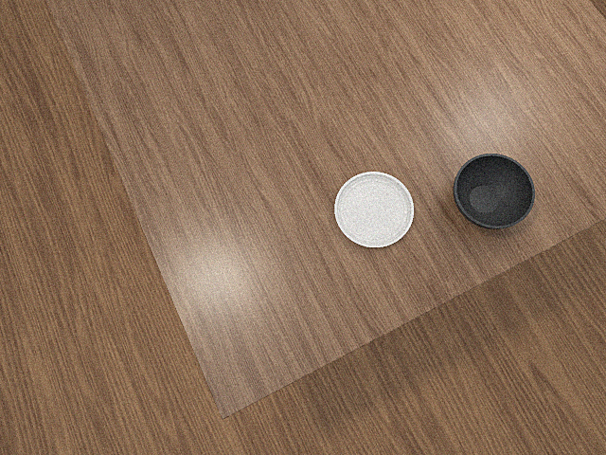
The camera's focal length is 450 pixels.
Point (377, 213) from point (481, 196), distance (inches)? Approximately 8.6 inches.
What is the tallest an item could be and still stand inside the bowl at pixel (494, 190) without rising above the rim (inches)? Approximately 2.3 inches.
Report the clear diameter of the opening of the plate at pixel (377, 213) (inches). Approximately 6.1 inches.
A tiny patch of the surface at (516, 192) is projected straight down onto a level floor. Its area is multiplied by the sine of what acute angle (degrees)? Approximately 41 degrees.
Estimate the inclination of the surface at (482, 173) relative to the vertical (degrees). Approximately 48 degrees.
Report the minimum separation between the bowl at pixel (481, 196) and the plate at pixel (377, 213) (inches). Approximately 3.2 inches.
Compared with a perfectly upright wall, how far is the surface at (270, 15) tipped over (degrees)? Approximately 90 degrees.
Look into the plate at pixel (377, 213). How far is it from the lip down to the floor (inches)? Approximately 0.4 inches.
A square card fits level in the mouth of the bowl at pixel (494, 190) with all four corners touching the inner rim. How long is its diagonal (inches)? Approximately 5.7 inches.
